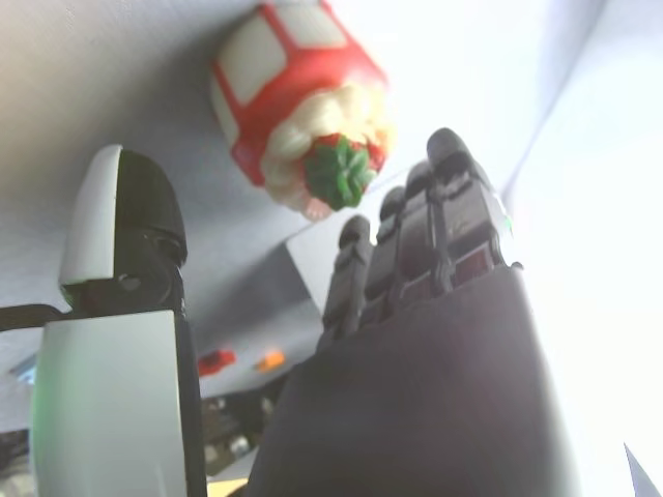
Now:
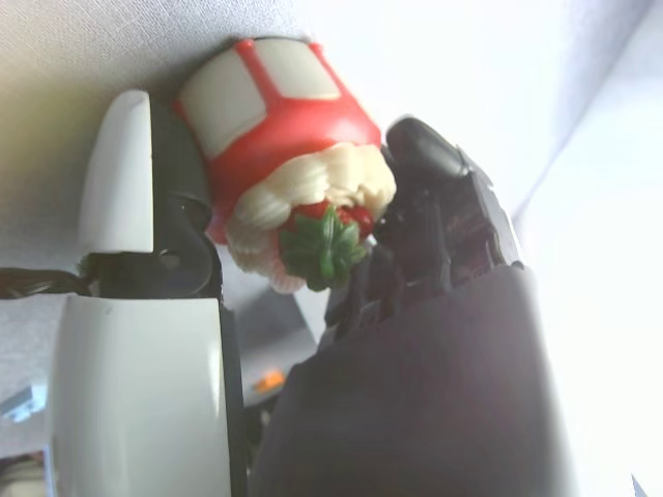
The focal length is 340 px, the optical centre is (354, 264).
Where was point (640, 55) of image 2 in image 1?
[616, 18]
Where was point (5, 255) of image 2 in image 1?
[29, 199]
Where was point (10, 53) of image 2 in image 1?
out of view
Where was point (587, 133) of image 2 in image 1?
[571, 99]
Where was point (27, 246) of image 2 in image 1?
[49, 191]
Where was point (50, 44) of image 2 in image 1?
out of view
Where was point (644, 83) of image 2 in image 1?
[621, 45]
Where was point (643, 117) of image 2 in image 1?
[621, 79]
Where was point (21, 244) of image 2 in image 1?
[43, 189]
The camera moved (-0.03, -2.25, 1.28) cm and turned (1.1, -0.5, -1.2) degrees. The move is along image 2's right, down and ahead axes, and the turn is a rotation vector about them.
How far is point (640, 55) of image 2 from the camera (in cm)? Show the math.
Match in image 1: (616, 18)
Lens distortion: too large to triangulate
Depth: about 19.5 cm
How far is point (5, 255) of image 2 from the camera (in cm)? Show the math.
Match in image 1: (29, 199)
Lens distortion: too large to triangulate
Depth: about 12.0 cm
